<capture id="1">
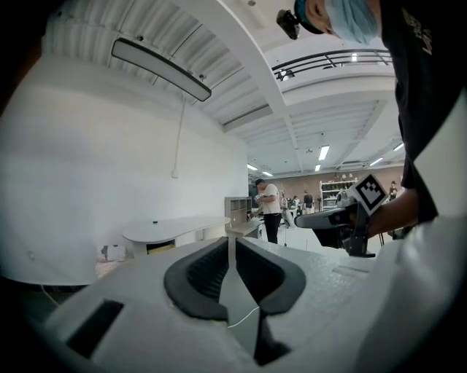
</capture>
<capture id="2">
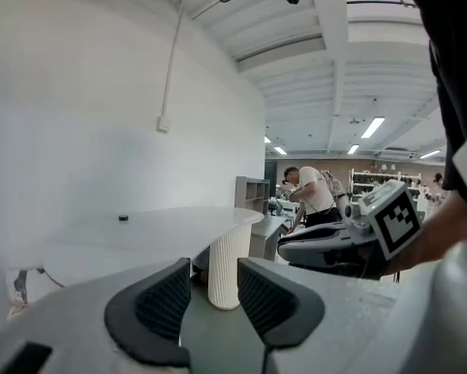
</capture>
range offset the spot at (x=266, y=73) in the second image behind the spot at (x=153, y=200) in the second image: 3.3 feet.
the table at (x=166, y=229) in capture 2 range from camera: 1.9 feet.
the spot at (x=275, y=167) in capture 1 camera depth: 16.3 feet.
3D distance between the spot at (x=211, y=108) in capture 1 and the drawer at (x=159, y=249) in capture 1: 7.0 feet.
